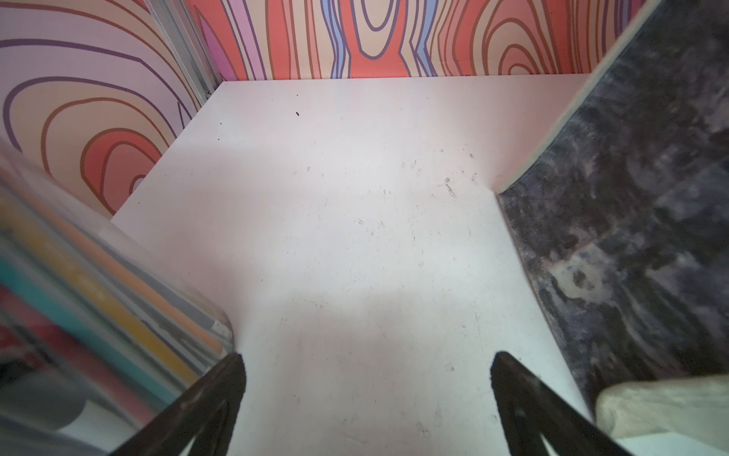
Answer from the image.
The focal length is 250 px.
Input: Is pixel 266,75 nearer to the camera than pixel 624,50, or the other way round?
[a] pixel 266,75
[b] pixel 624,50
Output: b
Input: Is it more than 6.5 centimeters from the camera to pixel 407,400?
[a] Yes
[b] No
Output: a
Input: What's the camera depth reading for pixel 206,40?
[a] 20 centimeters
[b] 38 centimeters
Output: b
